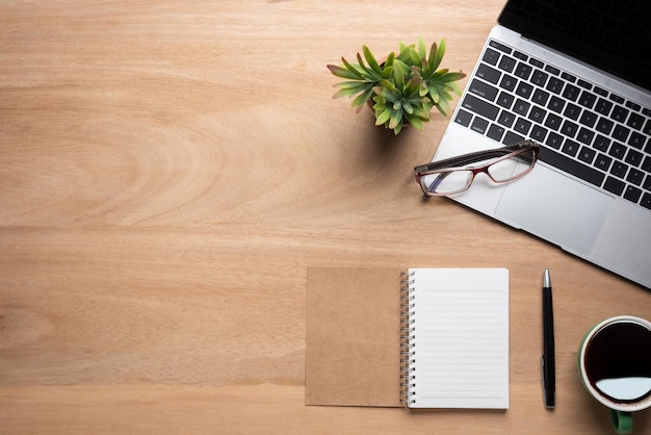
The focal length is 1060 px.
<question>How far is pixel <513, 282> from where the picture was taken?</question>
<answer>Estimated at 112 cm.</answer>
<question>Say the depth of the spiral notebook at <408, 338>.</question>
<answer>It's about 111 cm away.</answer>
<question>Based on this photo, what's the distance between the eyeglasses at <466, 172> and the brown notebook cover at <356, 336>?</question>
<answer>My estimate is 21 cm.</answer>
